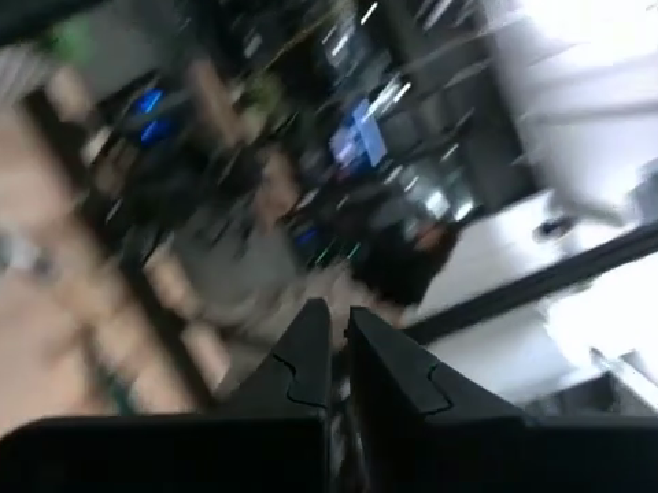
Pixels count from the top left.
### Along the camera's depth axis, how much farther is the spot at 373,81 than the spot at 621,349?
99 cm

### Along the camera's depth axis, how much farther is the spot at 468,32 than the spot at 107,340?
352 cm

### From where this photo was taken, how far away is the spot at 93,201?
68 cm

### Need depth of the spot at 507,218 from the camera.
433 cm

### How far does the spot at 93,201 sit from the spot at 107,340?
22 cm

### Depth reading at the spot at 140,400?
63 cm

